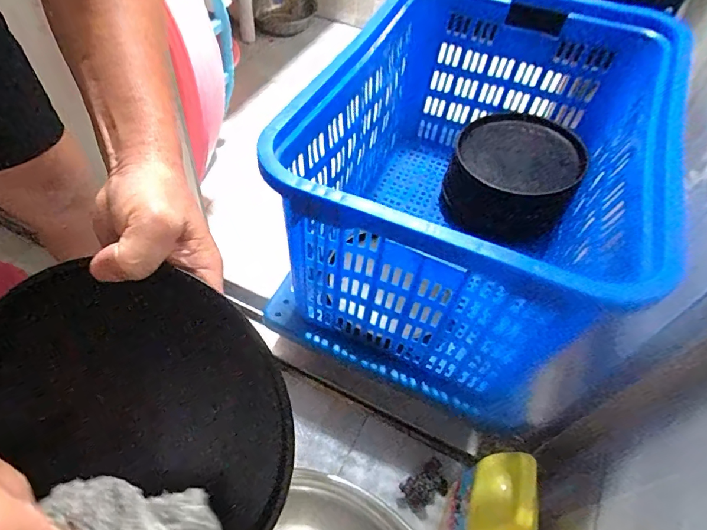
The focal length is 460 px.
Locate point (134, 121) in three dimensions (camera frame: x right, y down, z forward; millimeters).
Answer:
(-150, -97, 308)

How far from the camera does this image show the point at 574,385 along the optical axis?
68.6 centimetres

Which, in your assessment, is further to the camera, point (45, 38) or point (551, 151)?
point (551, 151)

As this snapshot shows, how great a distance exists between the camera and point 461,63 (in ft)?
3.139

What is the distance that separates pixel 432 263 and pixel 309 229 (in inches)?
6.13

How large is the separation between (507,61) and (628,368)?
59.7 centimetres

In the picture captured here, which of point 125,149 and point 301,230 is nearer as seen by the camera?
point 125,149

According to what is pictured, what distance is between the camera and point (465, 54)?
3.108 ft

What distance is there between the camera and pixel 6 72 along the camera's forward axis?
473 millimetres

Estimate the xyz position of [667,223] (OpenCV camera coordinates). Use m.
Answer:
(0.327, -0.040, 0.526)

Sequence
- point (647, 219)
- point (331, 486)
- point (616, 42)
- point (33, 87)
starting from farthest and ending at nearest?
1. point (616, 42)
2. point (331, 486)
3. point (647, 219)
4. point (33, 87)

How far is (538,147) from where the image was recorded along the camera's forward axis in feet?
3.104

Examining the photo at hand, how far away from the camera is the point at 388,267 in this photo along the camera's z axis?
595 mm

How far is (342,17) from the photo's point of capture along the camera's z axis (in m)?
1.634

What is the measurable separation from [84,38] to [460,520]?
0.708m

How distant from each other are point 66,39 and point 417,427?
2.537ft

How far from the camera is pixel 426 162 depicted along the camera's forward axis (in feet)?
3.452

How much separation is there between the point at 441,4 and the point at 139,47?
2.468ft

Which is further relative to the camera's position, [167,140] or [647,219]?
[647,219]

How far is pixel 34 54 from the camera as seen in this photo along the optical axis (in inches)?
21.08

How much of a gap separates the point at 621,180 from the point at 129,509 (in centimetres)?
69.0

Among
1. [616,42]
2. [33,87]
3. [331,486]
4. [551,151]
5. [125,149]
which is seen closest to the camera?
[125,149]

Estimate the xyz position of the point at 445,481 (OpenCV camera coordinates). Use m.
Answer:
(0.158, 0.381, 0.794)
